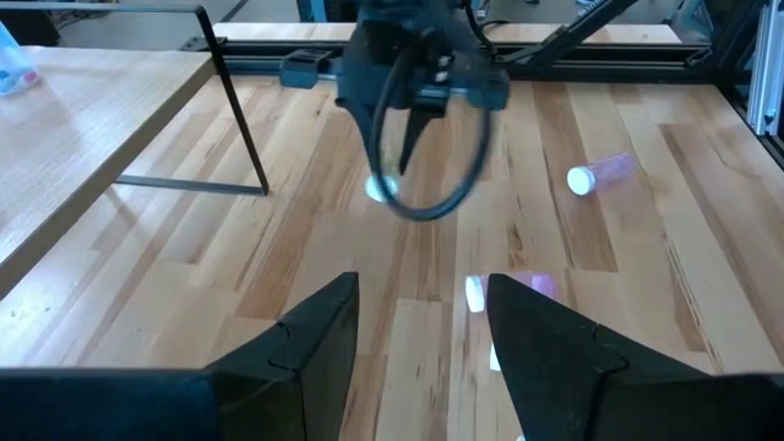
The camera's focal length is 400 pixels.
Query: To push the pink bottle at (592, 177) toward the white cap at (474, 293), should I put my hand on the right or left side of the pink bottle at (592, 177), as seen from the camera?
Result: right
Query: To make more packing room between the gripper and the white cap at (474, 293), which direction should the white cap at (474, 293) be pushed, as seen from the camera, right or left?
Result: right
